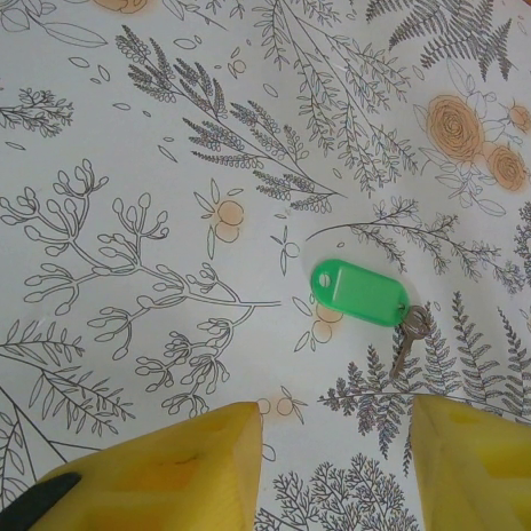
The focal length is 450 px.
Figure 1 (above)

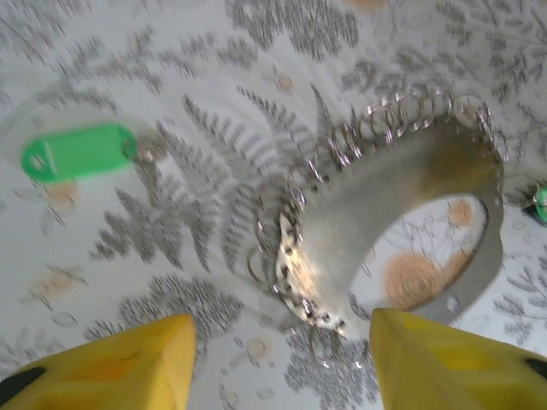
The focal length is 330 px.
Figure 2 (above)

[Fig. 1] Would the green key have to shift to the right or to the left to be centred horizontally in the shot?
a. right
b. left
b
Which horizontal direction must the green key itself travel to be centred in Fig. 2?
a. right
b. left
a
